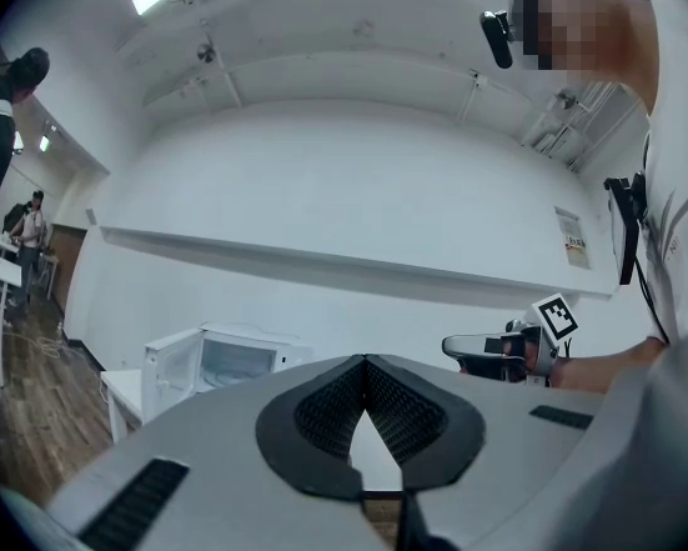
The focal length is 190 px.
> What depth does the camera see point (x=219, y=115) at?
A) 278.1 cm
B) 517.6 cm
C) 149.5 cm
C) 149.5 cm
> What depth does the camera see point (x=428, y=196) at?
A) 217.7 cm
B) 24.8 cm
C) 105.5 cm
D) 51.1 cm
C) 105.5 cm
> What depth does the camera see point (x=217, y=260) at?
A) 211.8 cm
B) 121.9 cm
B) 121.9 cm
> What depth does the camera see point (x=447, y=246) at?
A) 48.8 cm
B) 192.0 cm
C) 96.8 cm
C) 96.8 cm
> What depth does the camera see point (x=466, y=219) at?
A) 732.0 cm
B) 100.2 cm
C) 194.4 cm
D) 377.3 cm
B) 100.2 cm
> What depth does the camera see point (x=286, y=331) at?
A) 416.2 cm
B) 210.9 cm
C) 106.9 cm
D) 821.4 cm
C) 106.9 cm
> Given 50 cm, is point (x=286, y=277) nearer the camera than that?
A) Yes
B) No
B) No
